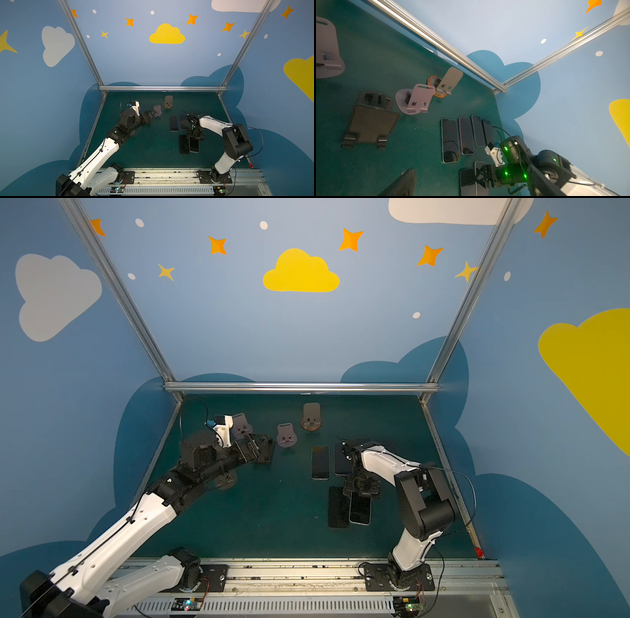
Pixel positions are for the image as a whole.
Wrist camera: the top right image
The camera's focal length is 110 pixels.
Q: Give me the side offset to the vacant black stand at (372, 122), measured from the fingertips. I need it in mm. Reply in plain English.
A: Measured sideways from the fingers, the position of the vacant black stand at (372, 122) is 182 mm to the left.
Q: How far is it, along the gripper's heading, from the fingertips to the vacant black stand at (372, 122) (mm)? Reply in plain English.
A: The forward distance from the fingertips along the gripper's axis to the vacant black stand at (372, 122) is 114 mm.
